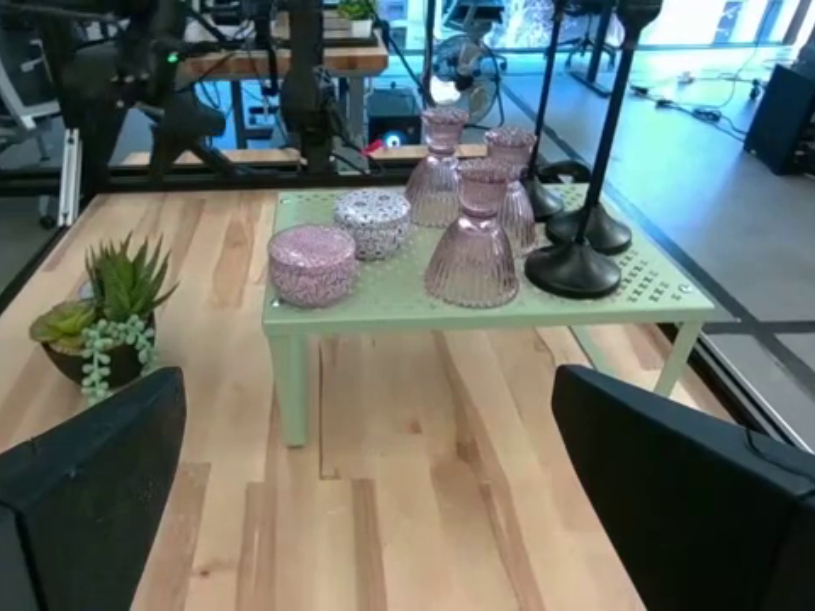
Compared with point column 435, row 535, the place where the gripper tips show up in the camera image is higher.
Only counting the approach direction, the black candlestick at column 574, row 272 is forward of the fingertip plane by 11.3 inches.
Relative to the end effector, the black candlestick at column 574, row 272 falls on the right.
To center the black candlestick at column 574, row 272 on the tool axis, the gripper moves 6.5 inches right and 2.4 inches down.
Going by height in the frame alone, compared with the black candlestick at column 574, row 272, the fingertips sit lower.
